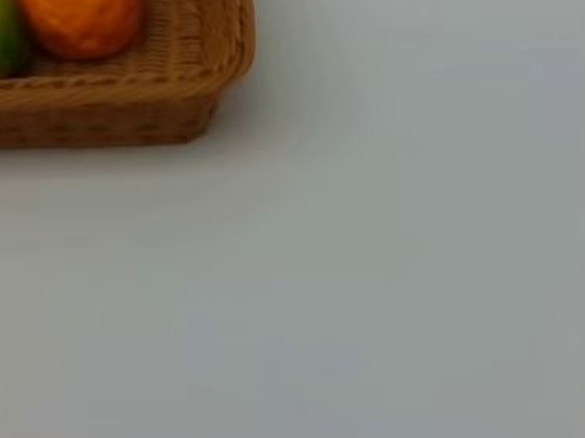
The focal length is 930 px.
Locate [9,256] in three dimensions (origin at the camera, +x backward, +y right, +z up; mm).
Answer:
(-477, -144, -19)

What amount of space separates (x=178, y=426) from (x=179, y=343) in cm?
4.4

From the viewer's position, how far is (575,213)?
1.654ft

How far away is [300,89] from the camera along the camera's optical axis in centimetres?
56.7

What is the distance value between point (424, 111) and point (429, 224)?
0.090 m

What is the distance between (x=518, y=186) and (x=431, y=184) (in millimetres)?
48

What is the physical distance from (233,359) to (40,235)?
12.8cm

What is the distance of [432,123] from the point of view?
55.0cm

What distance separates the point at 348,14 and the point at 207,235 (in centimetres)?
20.9

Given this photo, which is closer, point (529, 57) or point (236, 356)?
point (236, 356)

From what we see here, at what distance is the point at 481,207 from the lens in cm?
50.5

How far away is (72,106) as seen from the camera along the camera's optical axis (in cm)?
47.5

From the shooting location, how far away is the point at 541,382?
434mm

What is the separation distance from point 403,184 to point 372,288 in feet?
0.248

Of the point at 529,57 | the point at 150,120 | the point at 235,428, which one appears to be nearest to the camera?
the point at 235,428

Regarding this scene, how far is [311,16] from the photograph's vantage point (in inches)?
24.22

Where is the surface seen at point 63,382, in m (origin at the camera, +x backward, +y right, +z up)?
(-0.429, -0.105, -0.075)

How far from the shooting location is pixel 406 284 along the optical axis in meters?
0.470

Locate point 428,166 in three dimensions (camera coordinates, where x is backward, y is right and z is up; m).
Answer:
(-0.526, 0.076, 0.030)

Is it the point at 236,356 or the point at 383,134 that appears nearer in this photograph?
the point at 236,356

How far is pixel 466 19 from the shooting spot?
2.021ft

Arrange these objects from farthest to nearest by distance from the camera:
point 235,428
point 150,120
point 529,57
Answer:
point 529,57, point 150,120, point 235,428

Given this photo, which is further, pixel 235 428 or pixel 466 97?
pixel 466 97
